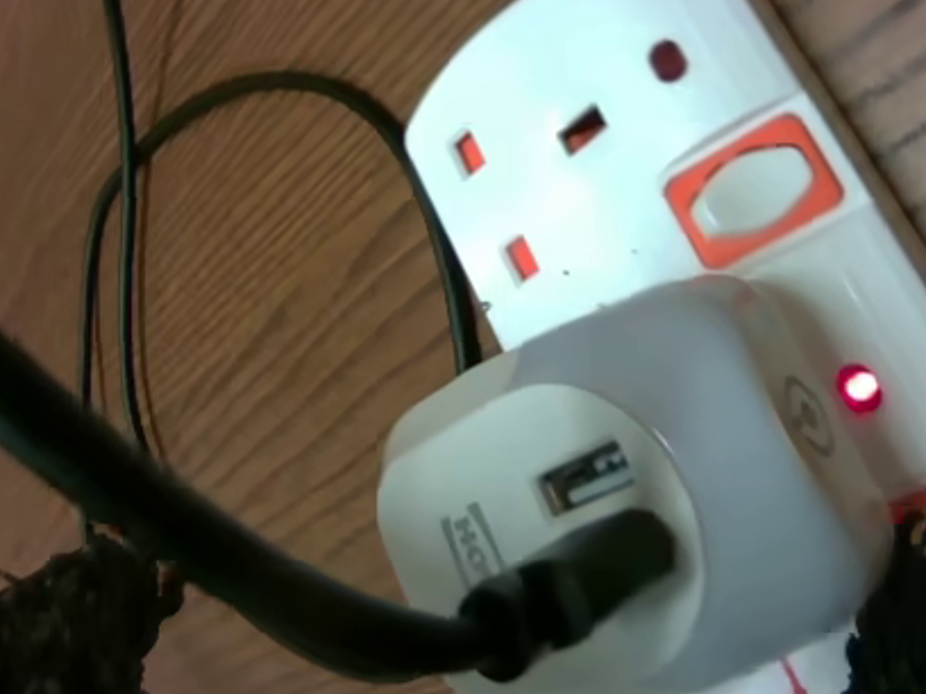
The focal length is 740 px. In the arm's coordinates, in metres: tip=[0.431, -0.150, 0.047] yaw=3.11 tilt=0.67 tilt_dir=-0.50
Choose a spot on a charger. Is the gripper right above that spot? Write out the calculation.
Charger: at (579, 572)
Where the gripper would land: (515, 580)
Gap right in the image ≈ 0.020 m
Gap up in the image ≈ 0.015 m
Image right, in the arm's axes = (cos(yaw), sin(yaw)) = (cos(3.11), sin(3.11)) = (-1.000, 0.032)
Image up, in the arm's axes = (-sin(yaw), cos(yaw)) = (-0.032, -1.000)
Move = gap right × image right + gap up × image up = 0.020 × (-1.000, 0.032) + 0.015 × (-0.032, -1.000) = (-0.020, -0.014) m
Goal = tip + move = (0.431, -0.150) + (-0.020, -0.014) = (0.411, -0.164) m
Length of the move = √((-0.020)² + (-0.014)²) = 0.024 m
Lined up (within 0.02 m)? 0.024 ≥ 0.02, so no
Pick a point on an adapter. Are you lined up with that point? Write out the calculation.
Adapter: at (704, 429)
Where the gripper would land: (515, 580)
Gap right in the image ≈ 0.024 m
Gap up in the image ≈ 0.025 m
Image right, in the arm's axes = (cos(yaw), sin(yaw)) = (cos(3.11), sin(3.11)) = (-1.000, 0.032)
Image up, in the arm's axes = (-sin(yaw), cos(yaw)) = (-0.032, -1.000)
Move = gap right × image right + gap up × image up = 0.024 × (-1.000, 0.032) + 0.025 × (-0.032, -1.000) = (-0.025, -0.024) m
Goal = tip + move = (0.431, -0.150) + (-0.025, -0.024) = (0.406, -0.174) m
Length of the move = √((-0.025)² + (-0.024)²) = 0.035 m
Lined up (within 0.02 m)? 0.035 ≥ 0.02, so no
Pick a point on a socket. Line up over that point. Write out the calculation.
Socket: at (704, 44)
Where the gripper would land: (515, 580)
Gap right in the image ≈ 0.008 m
Gap up in the image ≈ 0.071 m
Image right, in the arm's axes = (cos(yaw), sin(yaw)) = (cos(3.11), sin(3.11)) = (-1.000, 0.032)
Image up, in the arm's axes = (-sin(yaw), cos(yaw)) = (-0.032, -1.000)
Move = gap right × image right + gap up × image up = 0.008 × (-1.000, 0.032) + 0.071 × (-0.032, -1.000) = (-0.010, -0.071) m
Goal = tip + move = (0.431, -0.150) + (-0.010, -0.071) = (0.421, -0.221) m
Length of the move = √((-0.010)² + (-0.071)²) = 0.072 m
Already lined up (within 0.02 m)? 0.072 ≥ 0.02, so no
